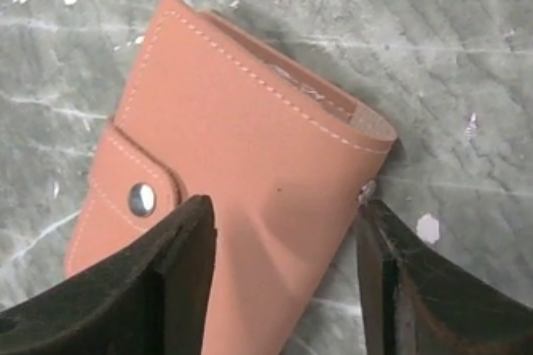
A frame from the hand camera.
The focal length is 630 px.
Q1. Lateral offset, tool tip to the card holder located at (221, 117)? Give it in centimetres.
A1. 2.0 centimeters left.

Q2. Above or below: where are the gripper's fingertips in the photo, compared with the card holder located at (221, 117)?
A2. Below.

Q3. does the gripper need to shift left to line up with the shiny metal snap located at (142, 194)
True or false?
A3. True.

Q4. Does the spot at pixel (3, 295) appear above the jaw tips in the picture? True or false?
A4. False.

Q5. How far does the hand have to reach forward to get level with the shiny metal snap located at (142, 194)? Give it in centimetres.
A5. 1.8 centimeters.

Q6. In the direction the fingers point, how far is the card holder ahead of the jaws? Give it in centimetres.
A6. 2.6 centimeters.

